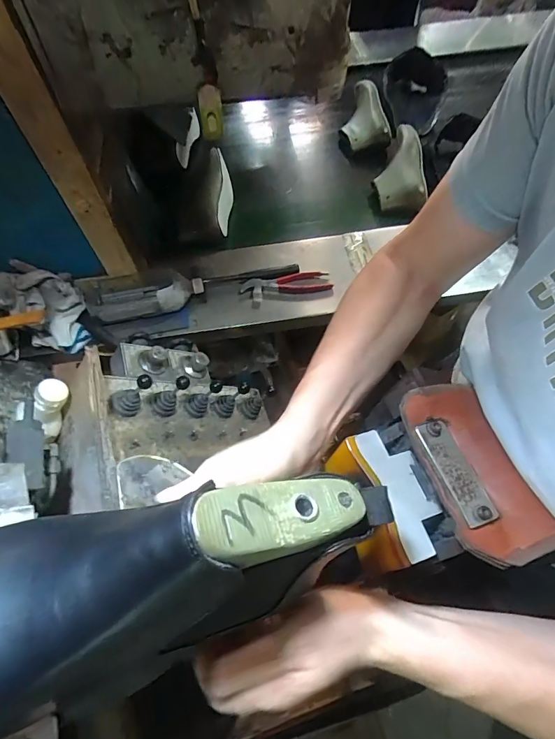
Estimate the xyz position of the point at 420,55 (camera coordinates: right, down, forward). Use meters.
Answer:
(0.471, -1.036, 1.310)

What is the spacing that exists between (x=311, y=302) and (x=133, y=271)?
388 mm

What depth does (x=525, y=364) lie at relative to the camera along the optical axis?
0.978 feet

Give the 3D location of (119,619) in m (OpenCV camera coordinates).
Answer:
(-0.075, 0.118, 0.188)

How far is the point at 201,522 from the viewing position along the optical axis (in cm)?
17.7

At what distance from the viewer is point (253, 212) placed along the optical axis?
1.06m

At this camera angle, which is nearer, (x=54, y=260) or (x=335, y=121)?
(x=54, y=260)

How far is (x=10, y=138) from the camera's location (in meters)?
0.58

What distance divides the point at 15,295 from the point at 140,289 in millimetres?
232

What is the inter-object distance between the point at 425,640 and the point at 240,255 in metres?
0.83

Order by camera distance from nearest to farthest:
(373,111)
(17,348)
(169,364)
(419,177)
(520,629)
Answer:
(520,629)
(169,364)
(17,348)
(419,177)
(373,111)

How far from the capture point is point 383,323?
38.7 cm

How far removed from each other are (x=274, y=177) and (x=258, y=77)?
62.2 centimetres

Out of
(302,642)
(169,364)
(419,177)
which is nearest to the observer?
(302,642)

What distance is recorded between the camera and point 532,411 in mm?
291

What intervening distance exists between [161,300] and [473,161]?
64.5 centimetres

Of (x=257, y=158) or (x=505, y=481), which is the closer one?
(x=505, y=481)

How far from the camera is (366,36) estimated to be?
5.241 feet

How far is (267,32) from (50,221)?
0.47 meters

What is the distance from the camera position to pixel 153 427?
0.62 m

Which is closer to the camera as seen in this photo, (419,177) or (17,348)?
(17,348)

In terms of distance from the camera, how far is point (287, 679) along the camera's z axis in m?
0.25

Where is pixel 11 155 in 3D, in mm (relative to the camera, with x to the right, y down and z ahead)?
(-403, -325, 603)
